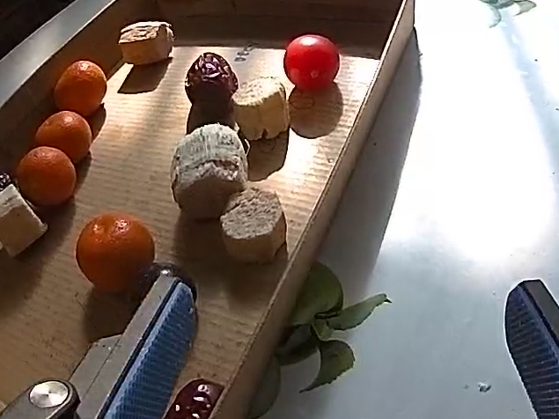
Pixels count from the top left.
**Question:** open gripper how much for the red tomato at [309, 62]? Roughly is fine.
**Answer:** roughly 28 millimeters

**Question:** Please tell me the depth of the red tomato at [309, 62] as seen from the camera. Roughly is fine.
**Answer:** roughly 272 millimeters

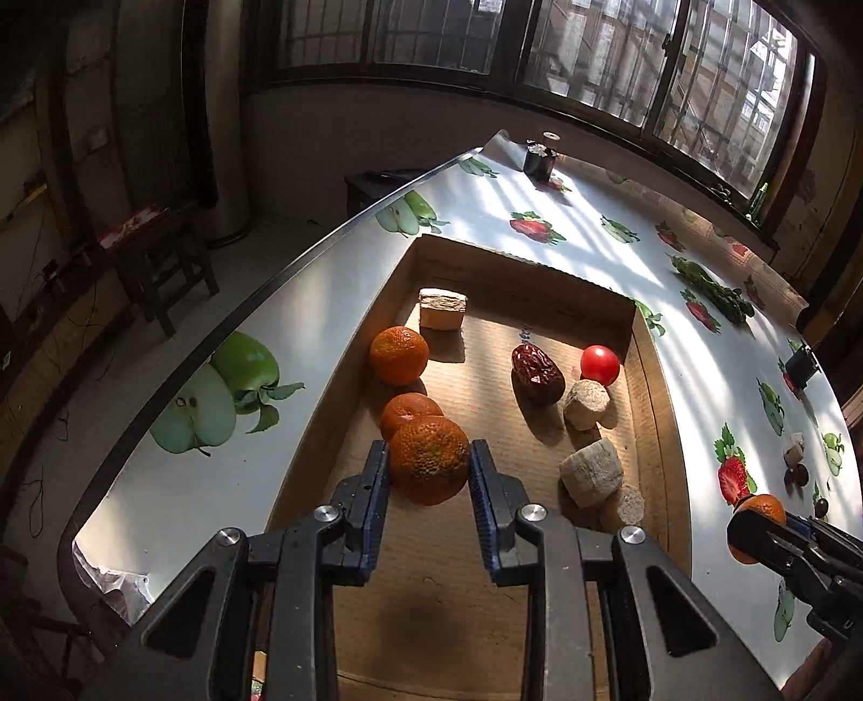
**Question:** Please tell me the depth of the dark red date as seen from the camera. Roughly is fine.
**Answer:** roughly 195 millimeters

